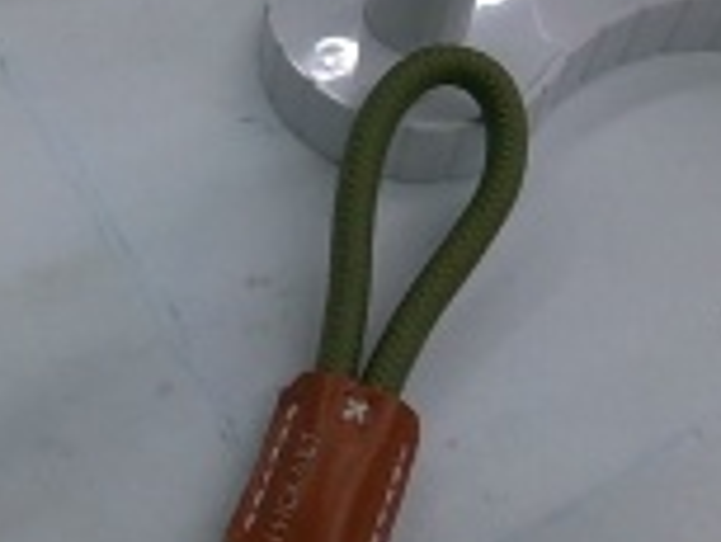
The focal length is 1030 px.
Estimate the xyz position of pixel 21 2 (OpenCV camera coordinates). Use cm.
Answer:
(-7.1, -5.6, 21.1)

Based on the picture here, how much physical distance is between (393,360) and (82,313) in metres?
0.056

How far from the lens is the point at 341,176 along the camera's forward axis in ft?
0.597

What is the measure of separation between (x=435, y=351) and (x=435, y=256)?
0.018 m

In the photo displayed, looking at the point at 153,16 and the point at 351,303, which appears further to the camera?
the point at 153,16

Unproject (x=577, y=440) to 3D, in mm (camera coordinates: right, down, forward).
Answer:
(37, 30, 181)

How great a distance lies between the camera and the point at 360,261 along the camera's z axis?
0.583 feet

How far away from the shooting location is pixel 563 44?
205mm

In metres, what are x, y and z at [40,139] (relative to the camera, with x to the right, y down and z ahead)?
(-0.062, -0.025, 0.196)

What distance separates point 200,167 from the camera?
197mm

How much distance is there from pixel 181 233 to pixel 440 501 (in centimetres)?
6.8

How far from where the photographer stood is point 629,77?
0.727 ft

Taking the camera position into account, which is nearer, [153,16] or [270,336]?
[270,336]

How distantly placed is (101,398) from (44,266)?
2.8cm

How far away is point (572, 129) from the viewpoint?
8.40 inches

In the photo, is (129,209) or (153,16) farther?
(153,16)

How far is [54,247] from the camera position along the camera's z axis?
185mm

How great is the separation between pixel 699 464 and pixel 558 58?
8.0 cm

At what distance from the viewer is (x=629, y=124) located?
0.216 metres

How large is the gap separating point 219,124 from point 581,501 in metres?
0.098

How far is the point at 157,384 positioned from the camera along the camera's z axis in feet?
0.575
